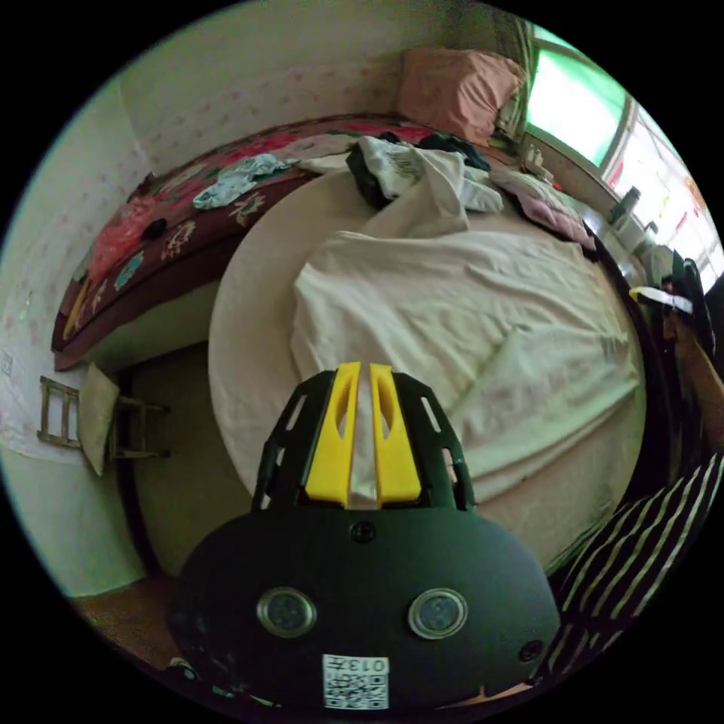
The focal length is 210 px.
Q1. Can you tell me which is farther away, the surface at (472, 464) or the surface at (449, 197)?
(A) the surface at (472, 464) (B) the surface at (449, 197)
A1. (B)

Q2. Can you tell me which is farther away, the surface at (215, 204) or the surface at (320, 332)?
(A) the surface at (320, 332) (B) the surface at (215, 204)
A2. (B)

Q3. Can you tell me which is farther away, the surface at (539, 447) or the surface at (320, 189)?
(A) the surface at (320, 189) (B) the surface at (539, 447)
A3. (A)

